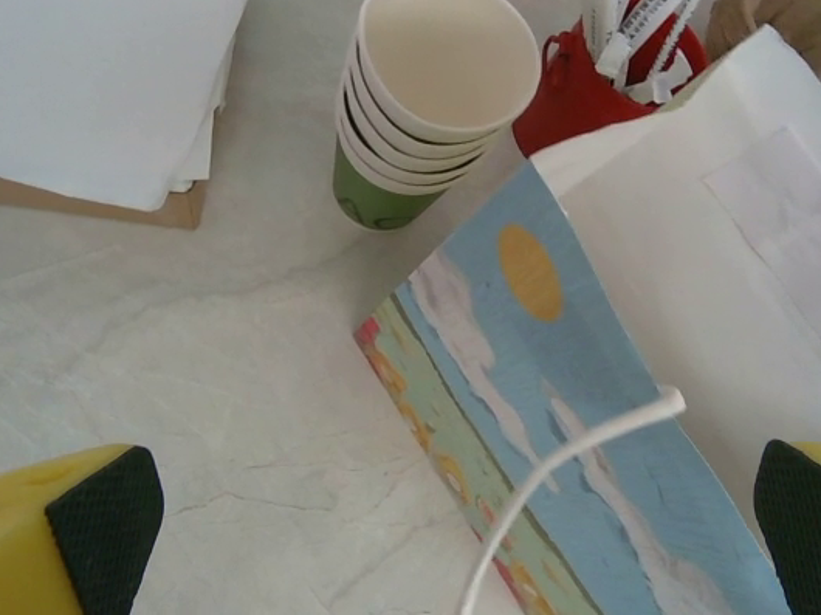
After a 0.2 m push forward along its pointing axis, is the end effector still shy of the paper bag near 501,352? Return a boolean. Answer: false
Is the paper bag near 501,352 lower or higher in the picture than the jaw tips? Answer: higher
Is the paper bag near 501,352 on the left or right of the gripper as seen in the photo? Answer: right
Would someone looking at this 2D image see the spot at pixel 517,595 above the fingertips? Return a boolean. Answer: false
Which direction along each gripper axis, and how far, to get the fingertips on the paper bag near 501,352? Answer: right 0.016 m, down 0.054 m, forward 0.106 m
